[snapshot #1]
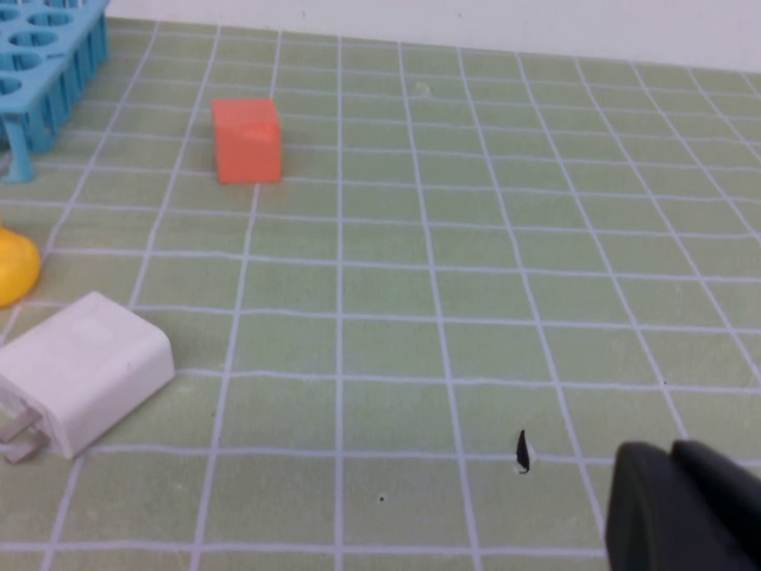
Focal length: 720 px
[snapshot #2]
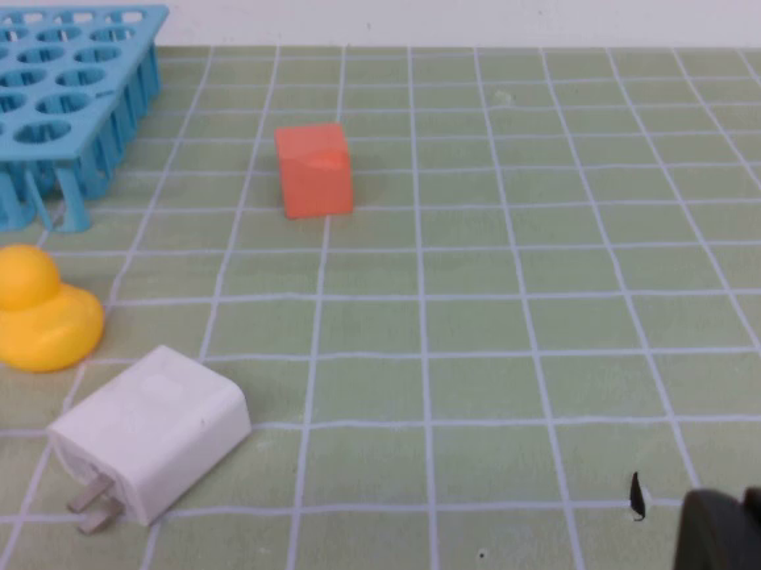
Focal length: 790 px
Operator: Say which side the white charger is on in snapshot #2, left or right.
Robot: left
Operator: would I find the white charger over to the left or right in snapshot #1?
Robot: left
